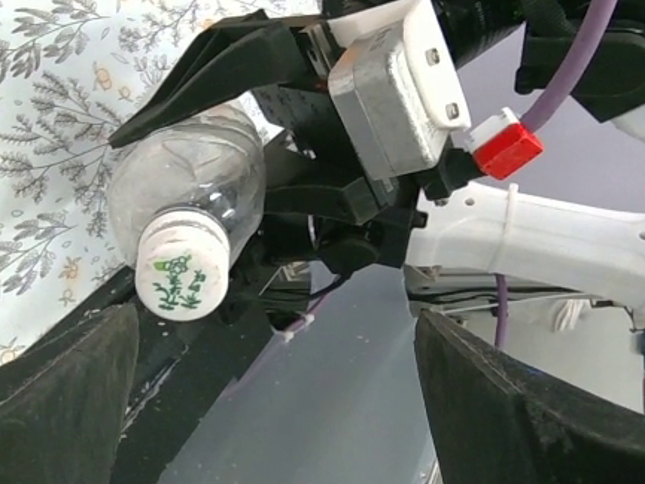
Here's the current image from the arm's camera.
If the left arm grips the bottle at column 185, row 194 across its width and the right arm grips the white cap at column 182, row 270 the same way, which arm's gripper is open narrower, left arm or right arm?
right arm
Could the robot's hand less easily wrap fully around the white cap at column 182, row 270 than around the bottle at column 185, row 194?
no
